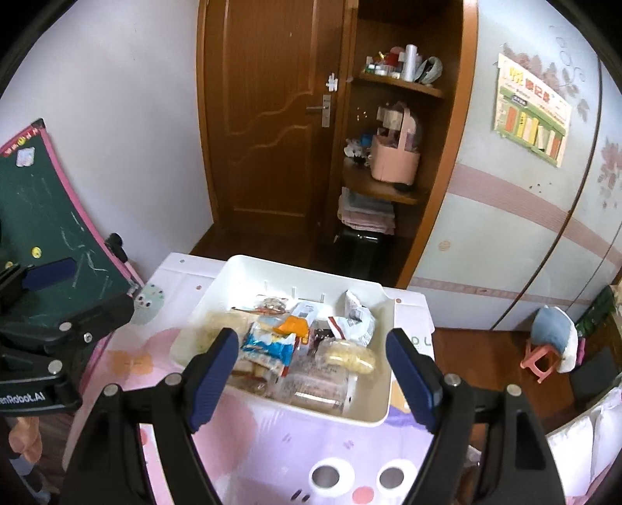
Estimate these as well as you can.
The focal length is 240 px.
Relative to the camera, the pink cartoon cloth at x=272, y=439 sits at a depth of 28.5 cm.
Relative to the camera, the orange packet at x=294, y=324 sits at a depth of 37.7 cm.
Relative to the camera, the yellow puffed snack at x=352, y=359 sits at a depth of 33.1 cm.
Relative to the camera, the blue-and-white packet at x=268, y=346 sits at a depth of 33.6 cm.
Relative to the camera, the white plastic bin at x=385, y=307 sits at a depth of 41.3 cm.
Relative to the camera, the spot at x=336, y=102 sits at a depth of 105.6 cm.
